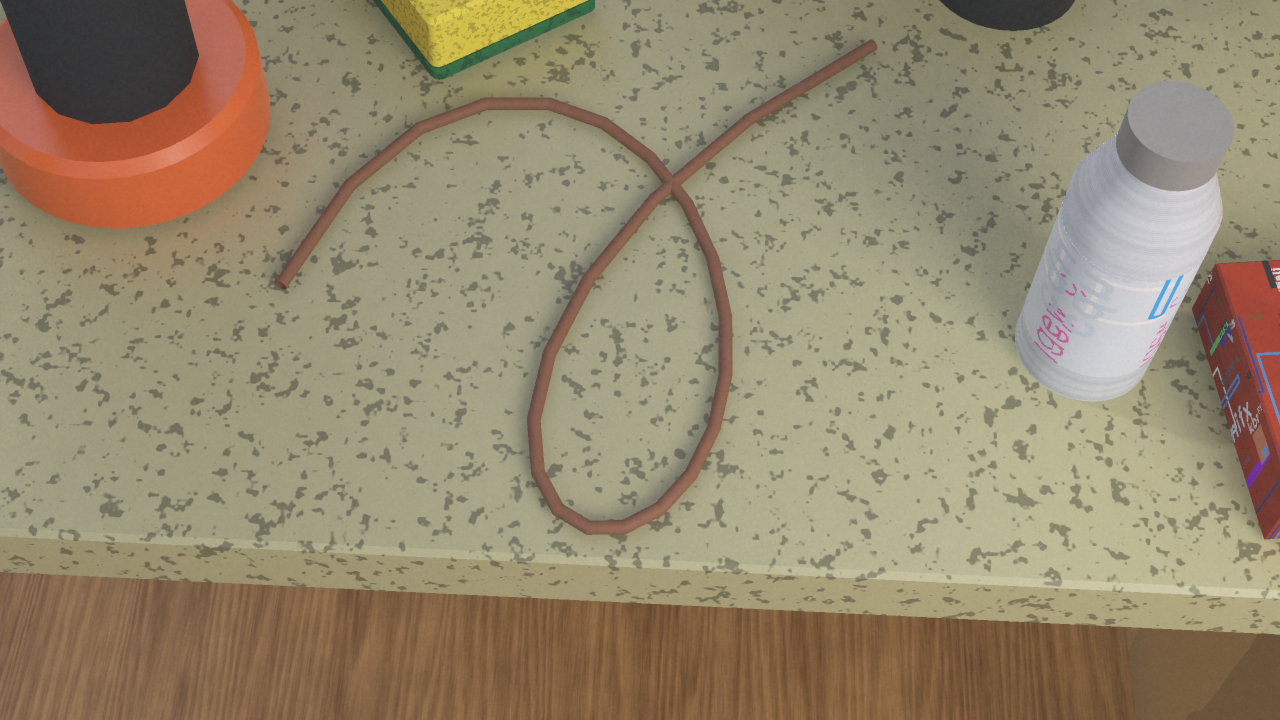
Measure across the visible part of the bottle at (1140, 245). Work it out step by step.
Actual span ≈ 4.4 cm
Edges: (1061, 206), (1195, 273)
Span in the image = √((1195 − 1061)² + (273 − 206)²) = 150 px
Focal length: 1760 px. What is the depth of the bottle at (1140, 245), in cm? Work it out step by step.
Depth = focal length × actual span / span in the image = 1760 × 4.4 / 150 = 51.6 cm
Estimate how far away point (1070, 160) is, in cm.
63.7
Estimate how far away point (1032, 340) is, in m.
0.577
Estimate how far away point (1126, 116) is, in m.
0.499
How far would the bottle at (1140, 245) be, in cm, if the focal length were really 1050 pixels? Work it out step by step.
Depth = focal length × actual span / span in the image = 1050 × 4.4 / 150 = 30.8 cm
